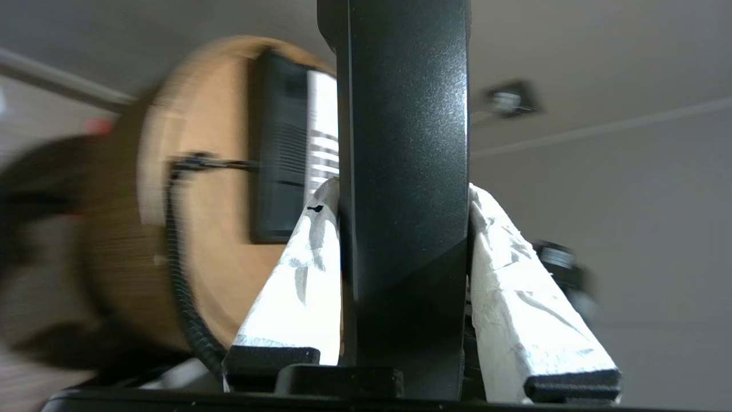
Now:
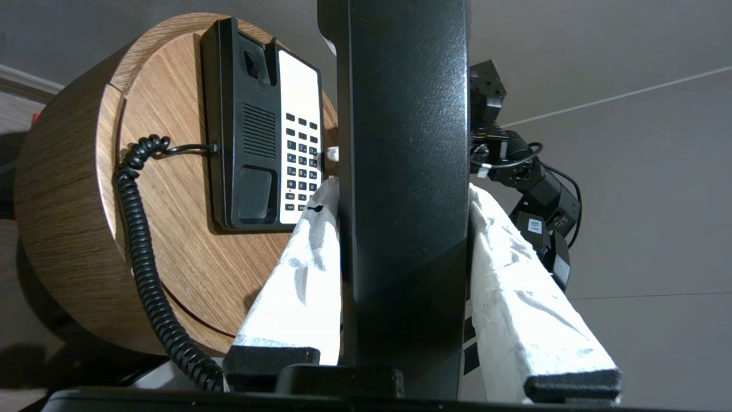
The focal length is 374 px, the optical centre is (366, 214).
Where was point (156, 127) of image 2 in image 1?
[204, 144]
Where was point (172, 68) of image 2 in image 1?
[222, 90]
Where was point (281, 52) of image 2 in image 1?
[315, 73]
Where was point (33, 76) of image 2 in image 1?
[97, 87]
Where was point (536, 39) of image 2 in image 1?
[575, 59]
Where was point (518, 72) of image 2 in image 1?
[556, 91]
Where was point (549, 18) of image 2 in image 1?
[589, 38]
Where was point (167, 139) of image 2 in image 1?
[213, 155]
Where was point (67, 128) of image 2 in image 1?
[126, 143]
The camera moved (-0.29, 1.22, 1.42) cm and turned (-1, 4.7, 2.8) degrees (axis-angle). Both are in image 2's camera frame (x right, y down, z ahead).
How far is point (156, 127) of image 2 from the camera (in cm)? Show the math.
Match in image 1: (204, 144)
Lens distortion: small
Corrected for the turn = (204, 144) rotated by (1, -4.7, -2.8) degrees = (162, 143)
Parallax in y = 143 - 127 = 16 px
Pixels from centre = 143 - 214 = -71 px
Depth = (focal length * move down - pixels from centre * move ahead) / parallax = (374 * 1.22 - (-71) * 1.42) / 16 = (456.28 - (-100.82)) / 16 = 557.1 / 16 = 34.8 cm
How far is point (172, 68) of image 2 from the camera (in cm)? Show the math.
Match in image 1: (222, 90)
Lens distortion: small
Corrected for the turn = (222, 90) rotated by (1, -4.7, -2.8) degrees = (178, 86)
Parallax in y = 86 - 68 = 18 px
Pixels from centre = 86 - 214 = -128 px
Depth = (focal length * move down - pixels from centre * move ahead) / parallax = (374 * 1.22 - (-128) * 1.42) / 18 = (456.28 - (-181.76)) / 18 = 638.04 / 18 = 35.4 cm
